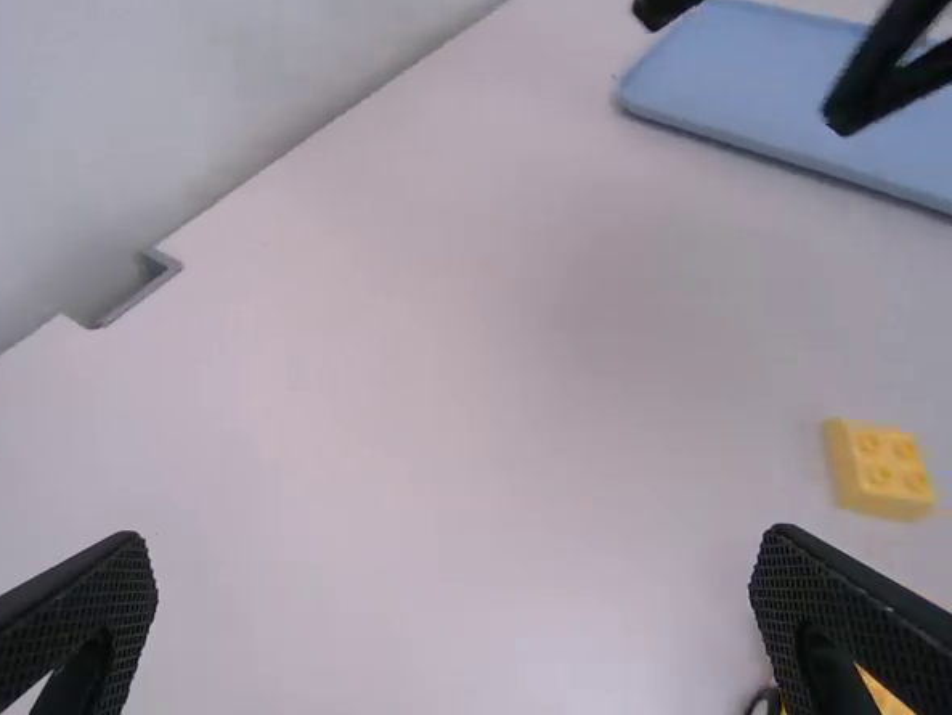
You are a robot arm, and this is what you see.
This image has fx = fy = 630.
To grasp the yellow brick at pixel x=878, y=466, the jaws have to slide right.
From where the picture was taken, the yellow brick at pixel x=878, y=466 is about 278 mm away.
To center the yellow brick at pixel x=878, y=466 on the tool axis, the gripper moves 191 mm to the right and 102 mm down.
